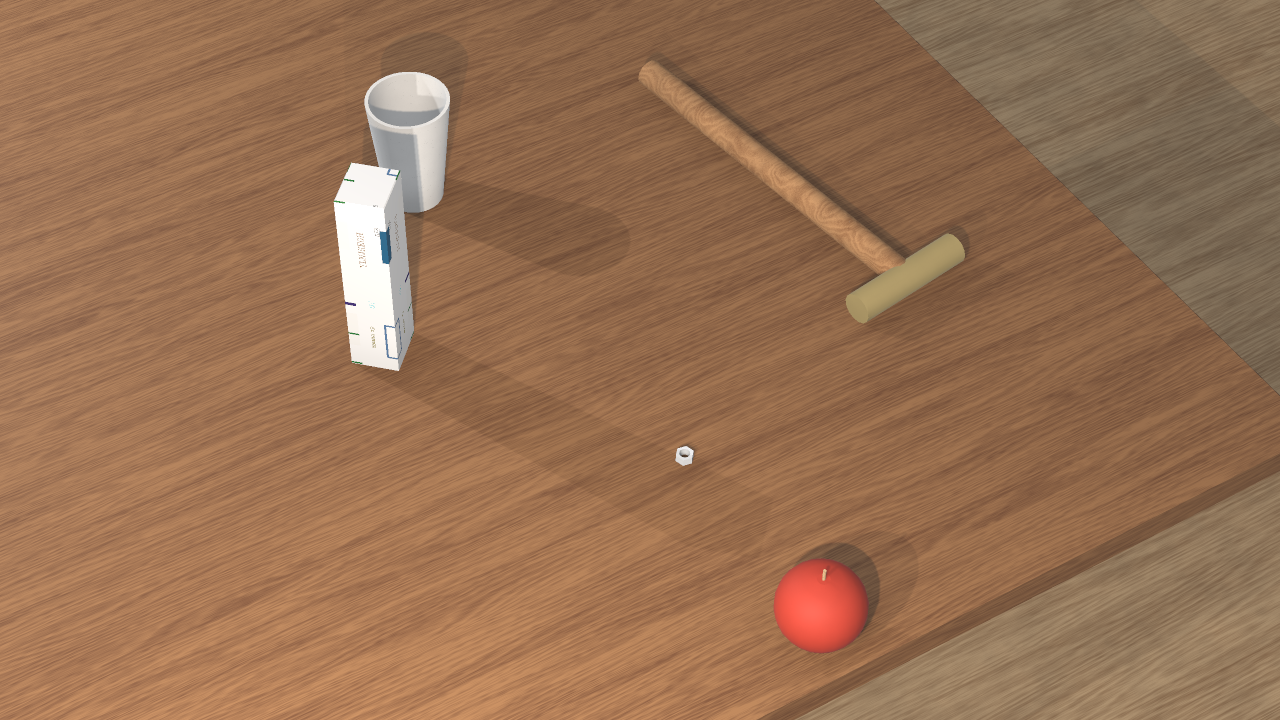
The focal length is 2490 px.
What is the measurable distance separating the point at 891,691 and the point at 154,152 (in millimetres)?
944

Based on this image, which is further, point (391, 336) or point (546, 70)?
point (546, 70)

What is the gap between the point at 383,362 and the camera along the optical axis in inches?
78.32

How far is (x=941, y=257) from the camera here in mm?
2052

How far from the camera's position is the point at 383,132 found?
204.1 centimetres

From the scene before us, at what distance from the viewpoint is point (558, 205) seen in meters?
2.123

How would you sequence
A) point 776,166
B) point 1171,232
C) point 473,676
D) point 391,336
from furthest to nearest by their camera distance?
1. point 1171,232
2. point 776,166
3. point 391,336
4. point 473,676

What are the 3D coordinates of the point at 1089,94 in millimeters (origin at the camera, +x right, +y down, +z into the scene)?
(574, -339, 3181)

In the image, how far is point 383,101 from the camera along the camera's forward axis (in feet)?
6.829

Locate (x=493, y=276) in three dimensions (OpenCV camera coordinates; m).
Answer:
(-0.121, -0.069, 2.065)

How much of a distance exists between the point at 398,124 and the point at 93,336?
0.312 m

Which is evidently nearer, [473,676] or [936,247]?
[473,676]

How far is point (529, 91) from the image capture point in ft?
7.283

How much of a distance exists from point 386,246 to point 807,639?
0.436 meters

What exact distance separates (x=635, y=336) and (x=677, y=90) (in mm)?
275

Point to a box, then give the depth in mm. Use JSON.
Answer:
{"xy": [374, 265], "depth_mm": 1907}

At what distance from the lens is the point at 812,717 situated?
253.9 centimetres

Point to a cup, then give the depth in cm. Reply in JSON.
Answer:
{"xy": [411, 133], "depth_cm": 203.5}

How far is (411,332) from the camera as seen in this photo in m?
2.012
